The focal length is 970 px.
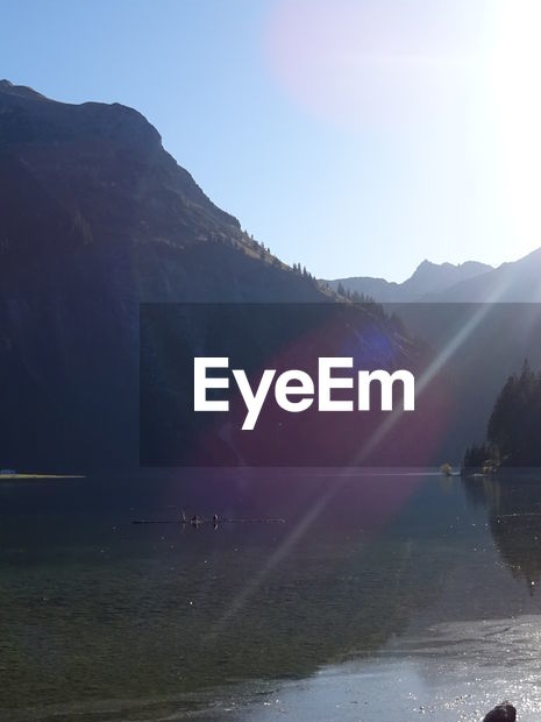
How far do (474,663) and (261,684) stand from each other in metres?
8.64

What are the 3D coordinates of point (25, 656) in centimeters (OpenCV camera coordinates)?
(-1046, 1275, 4153)

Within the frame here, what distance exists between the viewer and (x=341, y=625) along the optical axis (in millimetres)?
46778

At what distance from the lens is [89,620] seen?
4957cm

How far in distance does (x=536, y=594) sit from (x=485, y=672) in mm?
19774

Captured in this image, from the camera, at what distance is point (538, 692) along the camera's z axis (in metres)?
33.1

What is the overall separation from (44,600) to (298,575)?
17162mm

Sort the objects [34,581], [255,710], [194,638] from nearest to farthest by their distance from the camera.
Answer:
[255,710]
[194,638]
[34,581]

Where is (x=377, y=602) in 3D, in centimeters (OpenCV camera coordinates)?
(595, 1356, 5321)

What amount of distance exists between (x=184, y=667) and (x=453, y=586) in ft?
82.5

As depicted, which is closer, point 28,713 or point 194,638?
point 28,713

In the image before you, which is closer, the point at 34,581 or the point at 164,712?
the point at 164,712

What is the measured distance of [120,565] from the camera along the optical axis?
71519 millimetres

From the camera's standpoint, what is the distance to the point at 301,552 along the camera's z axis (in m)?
78.1

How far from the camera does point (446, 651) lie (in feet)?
132

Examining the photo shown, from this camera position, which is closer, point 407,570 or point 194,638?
point 194,638

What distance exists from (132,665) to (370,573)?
28097 mm

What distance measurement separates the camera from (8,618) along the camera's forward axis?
166 feet

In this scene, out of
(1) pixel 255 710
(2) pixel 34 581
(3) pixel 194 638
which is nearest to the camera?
(1) pixel 255 710

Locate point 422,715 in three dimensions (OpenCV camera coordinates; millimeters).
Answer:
(4963, 11617, 31040)

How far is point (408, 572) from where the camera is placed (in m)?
64.9

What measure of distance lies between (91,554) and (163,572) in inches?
521

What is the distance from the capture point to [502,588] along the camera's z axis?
57.2 meters
